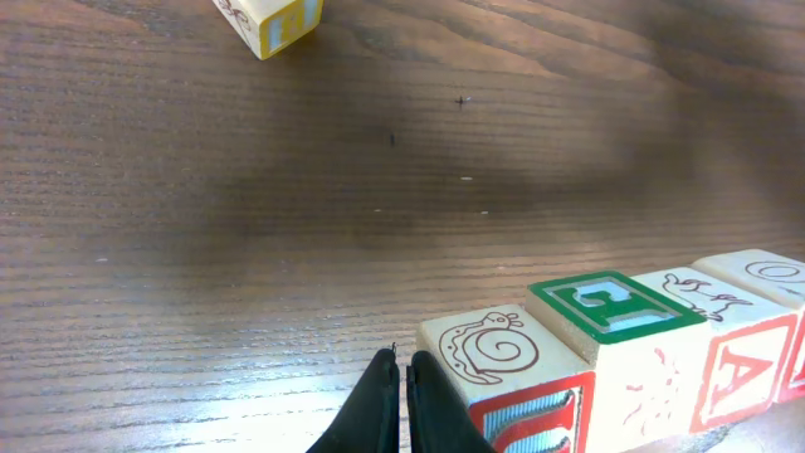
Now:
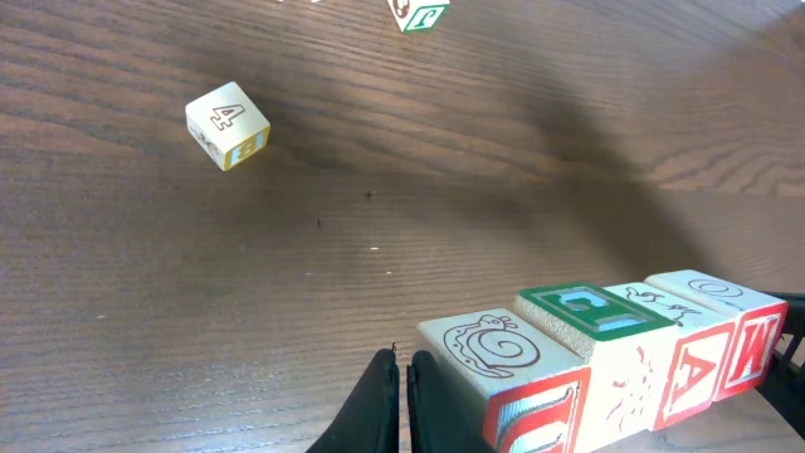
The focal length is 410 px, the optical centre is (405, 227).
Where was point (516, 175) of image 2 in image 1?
[661, 83]
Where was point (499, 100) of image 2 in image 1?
out of view
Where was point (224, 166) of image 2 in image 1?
[261, 52]
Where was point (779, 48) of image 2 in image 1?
out of view
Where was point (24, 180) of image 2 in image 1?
out of view
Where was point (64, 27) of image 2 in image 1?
out of view
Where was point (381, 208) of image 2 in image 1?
[477, 122]
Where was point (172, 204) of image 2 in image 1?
[192, 106]
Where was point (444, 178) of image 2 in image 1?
[564, 82]
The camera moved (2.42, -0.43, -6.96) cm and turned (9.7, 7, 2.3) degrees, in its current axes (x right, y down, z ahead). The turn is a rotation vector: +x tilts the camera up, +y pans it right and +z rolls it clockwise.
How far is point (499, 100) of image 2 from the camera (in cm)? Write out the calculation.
In image 1: out of view, so can't triangulate
Depth by eye ≈ 33.3 cm
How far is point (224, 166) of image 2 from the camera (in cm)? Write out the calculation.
In image 1: (261, 52)
Lens distortion: small
Without the rotation = (261, 52) rotated by (-9.7, -7, -2.3) degrees = (206, 129)
Shift in y = 129 - 166 = -37 px
Pixels from centre = 129 - 227 = -98 px
Depth = (focal length * move down - pixels from centre * move ahead) / shift = (410 * (-0.43) - (-98) * (-6.96)) / (-37) = (-176.3 - 682.08) / (-37) = -858.38 / (-37) = 23.2 cm
